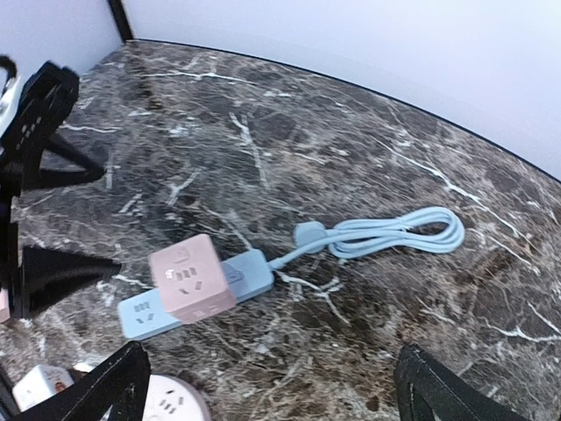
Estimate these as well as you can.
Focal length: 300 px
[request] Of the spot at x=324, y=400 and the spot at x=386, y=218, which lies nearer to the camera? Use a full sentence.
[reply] Comparing how far the spot at x=324, y=400 and the spot at x=386, y=218 are from the camera, the nearer is the spot at x=324, y=400.
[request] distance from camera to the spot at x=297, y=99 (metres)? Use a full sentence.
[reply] The z-distance from the camera to the spot at x=297, y=99 is 0.489 meters.
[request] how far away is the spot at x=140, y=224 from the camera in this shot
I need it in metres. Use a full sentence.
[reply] The photo places the spot at x=140, y=224 at a depth of 0.374 meters.
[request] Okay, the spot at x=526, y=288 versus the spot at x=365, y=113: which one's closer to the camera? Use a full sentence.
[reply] Measured from the camera, the closer of the spot at x=526, y=288 and the spot at x=365, y=113 is the spot at x=526, y=288.
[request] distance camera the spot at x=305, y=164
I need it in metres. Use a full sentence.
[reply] Along the camera's viewing axis, the spot at x=305, y=164 is 0.415 meters out.
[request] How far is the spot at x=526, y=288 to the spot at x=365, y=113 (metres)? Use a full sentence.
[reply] The distance from the spot at x=526, y=288 to the spot at x=365, y=113 is 0.372 meters.
